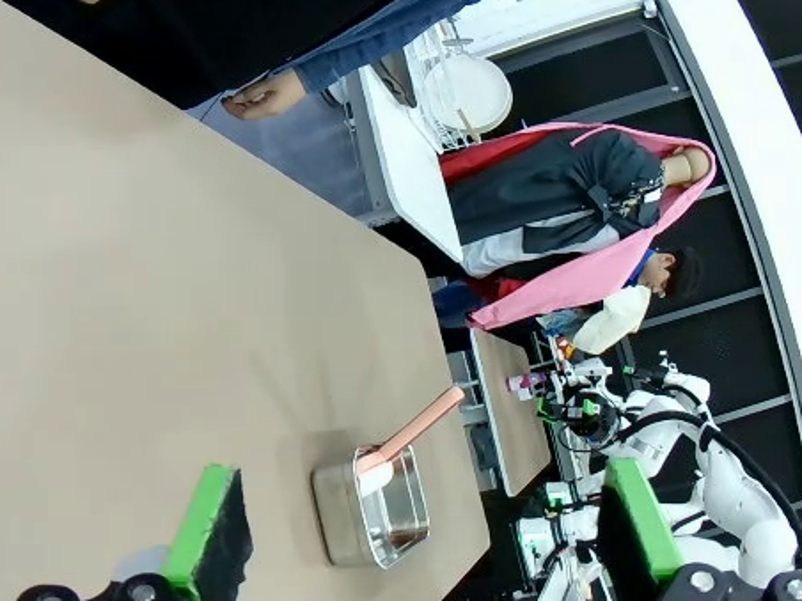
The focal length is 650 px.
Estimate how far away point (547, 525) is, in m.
2.134
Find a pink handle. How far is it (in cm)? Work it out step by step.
Position in the image: (455, 394)
Edges: (357, 472), (462, 390)
Size in pixels = sqrt((462 - 357)**2 + (472 - 390)**2) = 133 px
True size ~ 13.6 cm
Distance = focal length * true size / size in pixels = 650 * 13.6 / 133 = 66.5 cm
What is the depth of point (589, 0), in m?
4.643
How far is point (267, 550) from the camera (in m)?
0.518
